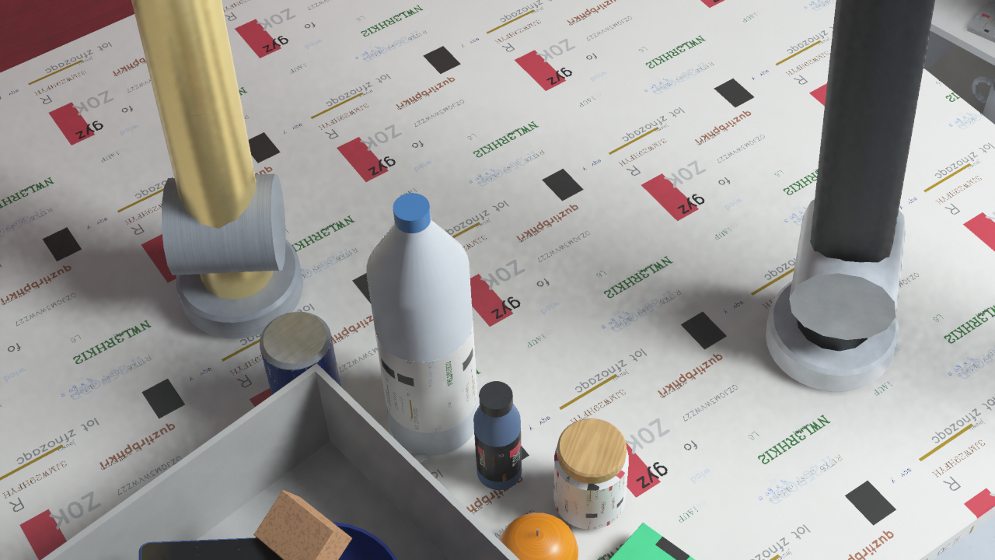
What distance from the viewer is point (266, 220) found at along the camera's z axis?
143.6 cm

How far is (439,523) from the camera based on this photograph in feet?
4.347

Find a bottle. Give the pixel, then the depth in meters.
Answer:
(424, 330), 1.281 meters

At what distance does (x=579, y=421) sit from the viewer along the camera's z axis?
1.344 meters

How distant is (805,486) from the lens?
1.407 m

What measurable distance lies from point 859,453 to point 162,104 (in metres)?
0.724

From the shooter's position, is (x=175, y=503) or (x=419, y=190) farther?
(x=419, y=190)

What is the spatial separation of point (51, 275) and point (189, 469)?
0.385 metres

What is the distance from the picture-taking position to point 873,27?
1143 millimetres

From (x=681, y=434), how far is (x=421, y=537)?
0.885ft

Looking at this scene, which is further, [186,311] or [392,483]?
[186,311]

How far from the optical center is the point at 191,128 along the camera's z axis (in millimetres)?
1349

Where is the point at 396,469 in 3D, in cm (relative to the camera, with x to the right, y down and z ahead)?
(-9.0, 16.8, 133.5)

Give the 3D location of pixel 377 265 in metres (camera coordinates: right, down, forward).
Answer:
(-0.101, -0.012, 1.263)

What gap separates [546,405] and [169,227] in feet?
1.319

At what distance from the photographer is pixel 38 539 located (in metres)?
1.393

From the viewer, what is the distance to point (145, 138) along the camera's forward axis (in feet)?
5.609
